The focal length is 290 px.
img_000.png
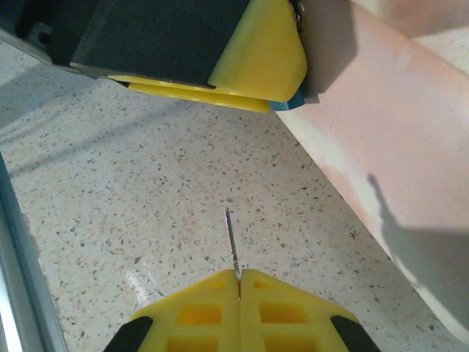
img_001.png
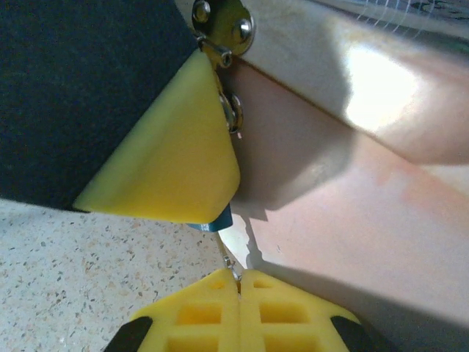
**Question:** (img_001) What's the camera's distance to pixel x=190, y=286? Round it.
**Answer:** 8 centimetres

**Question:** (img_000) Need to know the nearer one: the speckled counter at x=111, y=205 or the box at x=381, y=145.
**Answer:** The box

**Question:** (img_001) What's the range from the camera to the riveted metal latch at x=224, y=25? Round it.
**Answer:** 6 centimetres

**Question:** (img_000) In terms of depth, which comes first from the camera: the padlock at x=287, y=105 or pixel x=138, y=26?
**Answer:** Pixel x=138, y=26

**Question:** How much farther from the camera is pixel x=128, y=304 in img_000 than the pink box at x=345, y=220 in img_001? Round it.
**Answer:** 12 centimetres

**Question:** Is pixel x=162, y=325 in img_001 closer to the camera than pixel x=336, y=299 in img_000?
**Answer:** Yes

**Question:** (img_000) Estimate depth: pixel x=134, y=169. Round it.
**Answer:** 22 centimetres

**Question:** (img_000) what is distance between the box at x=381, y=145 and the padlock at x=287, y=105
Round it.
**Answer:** 4 centimetres

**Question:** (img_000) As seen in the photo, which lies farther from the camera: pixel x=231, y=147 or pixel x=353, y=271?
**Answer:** Pixel x=231, y=147

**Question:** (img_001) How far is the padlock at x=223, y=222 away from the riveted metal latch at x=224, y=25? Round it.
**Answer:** 5 centimetres

